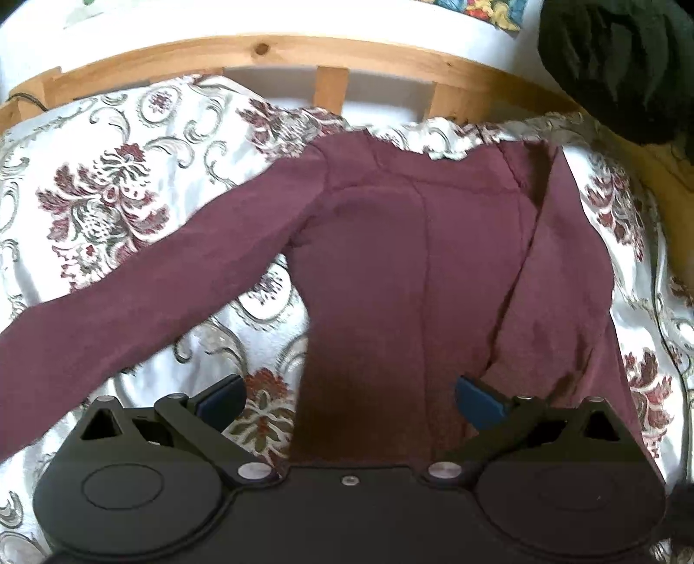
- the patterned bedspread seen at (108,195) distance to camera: 261 millimeters
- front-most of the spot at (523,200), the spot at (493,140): the spot at (523,200)
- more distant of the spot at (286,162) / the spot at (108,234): the spot at (286,162)
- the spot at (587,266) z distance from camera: 320 millimeters
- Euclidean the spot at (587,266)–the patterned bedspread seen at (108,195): 557 millimeters
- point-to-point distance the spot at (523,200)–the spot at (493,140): 131 millimeters
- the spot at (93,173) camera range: 251 millimeters
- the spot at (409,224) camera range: 325 millimeters
